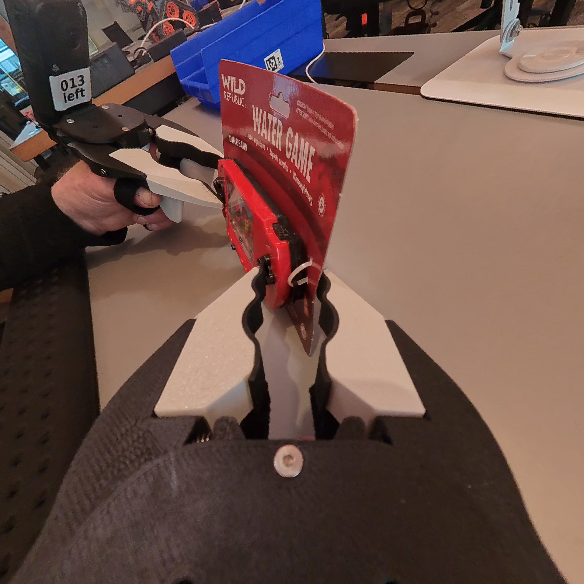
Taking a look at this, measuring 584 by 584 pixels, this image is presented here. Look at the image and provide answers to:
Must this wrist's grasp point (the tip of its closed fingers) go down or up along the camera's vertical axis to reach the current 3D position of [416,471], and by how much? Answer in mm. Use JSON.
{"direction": "down", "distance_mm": 50}

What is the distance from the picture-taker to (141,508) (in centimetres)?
4.3

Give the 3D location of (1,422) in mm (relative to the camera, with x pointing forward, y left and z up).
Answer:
(210, 248, -112)

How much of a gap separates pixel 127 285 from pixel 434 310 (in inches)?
12.86

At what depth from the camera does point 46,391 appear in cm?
21.5

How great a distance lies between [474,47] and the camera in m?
0.352

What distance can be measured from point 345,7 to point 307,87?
2.724 metres

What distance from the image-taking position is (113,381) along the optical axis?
226mm

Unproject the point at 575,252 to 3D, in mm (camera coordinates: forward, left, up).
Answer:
(163, -189, 26)

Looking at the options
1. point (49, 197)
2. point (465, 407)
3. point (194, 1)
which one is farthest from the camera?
point (194, 1)

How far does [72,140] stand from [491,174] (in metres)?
0.375

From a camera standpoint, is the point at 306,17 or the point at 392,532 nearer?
the point at 392,532

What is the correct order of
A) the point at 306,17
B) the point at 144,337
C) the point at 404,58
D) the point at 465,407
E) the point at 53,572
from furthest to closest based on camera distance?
the point at 306,17 > the point at 404,58 > the point at 144,337 > the point at 465,407 > the point at 53,572

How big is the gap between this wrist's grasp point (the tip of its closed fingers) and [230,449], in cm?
11.3

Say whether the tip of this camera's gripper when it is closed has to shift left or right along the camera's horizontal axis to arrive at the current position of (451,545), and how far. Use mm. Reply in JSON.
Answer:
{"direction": "right", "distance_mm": 25}

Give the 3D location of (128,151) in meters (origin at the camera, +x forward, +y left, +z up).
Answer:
(0.223, 0.149, 0.127)

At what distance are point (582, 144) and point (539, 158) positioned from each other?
0.032 m

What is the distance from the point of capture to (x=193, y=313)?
24.1 cm

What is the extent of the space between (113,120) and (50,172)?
0.517m

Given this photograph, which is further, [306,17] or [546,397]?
[306,17]

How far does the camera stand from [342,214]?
0.251 m

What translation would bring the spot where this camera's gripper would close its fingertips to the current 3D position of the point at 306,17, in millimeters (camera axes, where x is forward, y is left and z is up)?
(342, -29, 538)

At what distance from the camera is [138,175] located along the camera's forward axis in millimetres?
208

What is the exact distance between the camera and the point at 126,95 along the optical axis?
2.017 feet

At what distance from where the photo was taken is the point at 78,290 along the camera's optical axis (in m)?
0.306

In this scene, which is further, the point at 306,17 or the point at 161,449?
the point at 306,17

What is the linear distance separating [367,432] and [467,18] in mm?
3748
